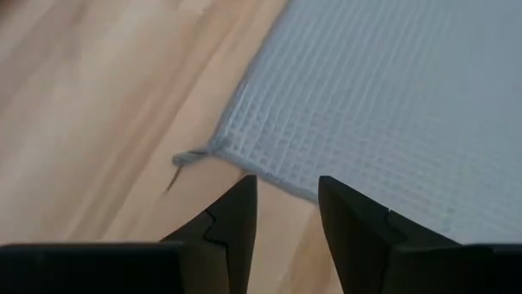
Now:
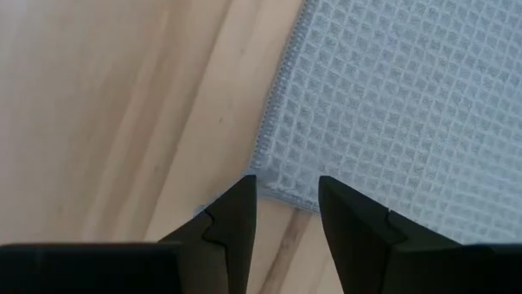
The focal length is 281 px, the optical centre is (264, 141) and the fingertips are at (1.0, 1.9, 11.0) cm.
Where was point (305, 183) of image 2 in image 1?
[247, 149]
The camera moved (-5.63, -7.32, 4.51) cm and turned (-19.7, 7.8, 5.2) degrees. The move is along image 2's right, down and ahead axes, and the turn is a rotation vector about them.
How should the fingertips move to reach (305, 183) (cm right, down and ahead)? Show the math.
Same point in image 1: (247, 149)
Lens distortion: small
Corrected for the turn = (247, 149) rotated by (19.7, -7.8, -5.2) degrees = (202, 52)
Shift in y = 52 − 183 = -131 px
Pixels from centre = 52 − 141 = -89 px
Depth = (focal length × move down − pixels from centre × move ahead) ÷ shift = (281 × (-7.32) − (-89) × 4.51) ÷ (-131) = (-2056.92 − (-401.39)) ÷ (-131) = -1655.53 ÷ (-131) = 12.6 cm
Right of the camera = (x − centre x) × depth ÷ focal length = (305 − 264) × 12.6 ÷ 281 = 1.8 cm
Down from the camera = (y − centre y) × depth ÷ focal length = (183 − 141) × 12.6 ÷ 281 = 1.9 cm
From the fingertips = (right, down, depth) − fingertips = (1.8, 1.9, 12.6) − (1.0, 1.9, 11.0) = (0.8, 0.0, 1.6) cm
Between the fingers? no
